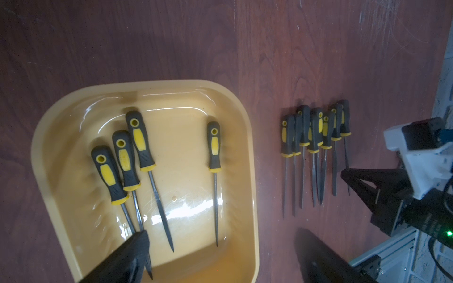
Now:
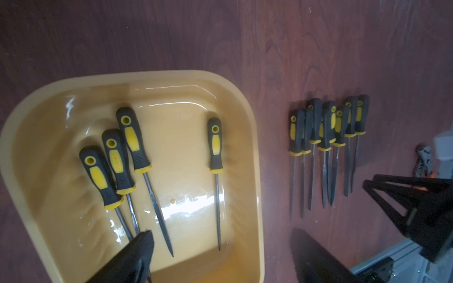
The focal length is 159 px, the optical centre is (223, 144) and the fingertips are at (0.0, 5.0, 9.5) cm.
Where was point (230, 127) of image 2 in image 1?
[228, 130]
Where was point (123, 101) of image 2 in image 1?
[132, 105]
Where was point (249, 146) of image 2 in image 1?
[245, 147]
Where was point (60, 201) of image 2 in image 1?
[75, 195]
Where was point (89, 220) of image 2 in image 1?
[97, 217]
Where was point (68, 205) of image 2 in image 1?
[81, 199]
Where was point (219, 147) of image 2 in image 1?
[218, 147]
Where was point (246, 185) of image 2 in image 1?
[243, 183]
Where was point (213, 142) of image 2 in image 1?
[212, 144]
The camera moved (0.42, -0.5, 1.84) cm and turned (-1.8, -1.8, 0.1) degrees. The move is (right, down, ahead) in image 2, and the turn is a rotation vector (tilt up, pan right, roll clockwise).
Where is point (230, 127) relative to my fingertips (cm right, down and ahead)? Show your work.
Match in image 1: (228, 130)
Lens distortion: small
Corrected for the turn = (228, 130) rotated by (1.8, 1.8, -0.1) degrees = (233, 125)
Shift in x = 233 - 230 = 3 px, too small to triangulate
Depth: about 17.3 cm
Right of the camera: about 0.7 cm
Down from the camera: about -1.7 cm
From the fingertips = (right, down, depth) - fingertips = (0.7, -1.7, 17.3) - (0.0, 5.0, 9.5) = (0.7, -6.7, 7.8) cm
Between the fingers? no
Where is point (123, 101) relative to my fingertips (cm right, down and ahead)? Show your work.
Match in image 1: (132, 105)
Lens distortion: small
Corrected for the turn = (132, 105) rotated by (1.8, 1.8, -0.1) degrees = (138, 101)
Shift in x = 138 - 123 = 15 px
Pixels from centre = 138 - 223 = -85 px
Depth = (focal length * move right - pixels from centre * move ahead) / shift = (159 * 0.42 - (-85) * 1.84) / 15 = (66.78 - (-156.4)) / 15 = 223.18 / 15 = 14.9 cm
Right of the camera: about -9.5 cm
Down from the camera: about -3.8 cm
From the fingertips = (right, down, depth) - fingertips = (-9.5, -3.8, 14.9) - (0.0, 5.0, 9.5) = (-9.5, -8.8, 5.4) cm
Between the fingers? no
